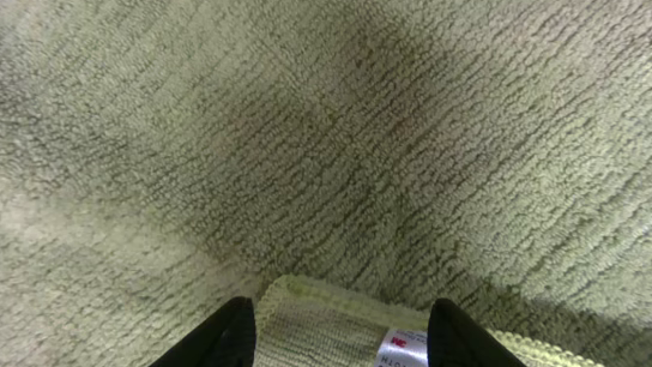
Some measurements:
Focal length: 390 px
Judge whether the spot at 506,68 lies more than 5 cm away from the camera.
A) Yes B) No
A)
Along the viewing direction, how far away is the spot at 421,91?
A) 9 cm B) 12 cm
B)
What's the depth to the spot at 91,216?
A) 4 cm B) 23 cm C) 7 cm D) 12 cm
D)
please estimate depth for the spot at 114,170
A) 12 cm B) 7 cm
A)
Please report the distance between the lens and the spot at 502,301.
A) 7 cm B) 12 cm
B)
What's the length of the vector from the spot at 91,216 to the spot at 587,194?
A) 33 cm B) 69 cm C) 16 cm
C)
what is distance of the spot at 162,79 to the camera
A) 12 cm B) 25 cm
A)
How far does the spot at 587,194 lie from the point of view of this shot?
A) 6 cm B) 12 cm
B)
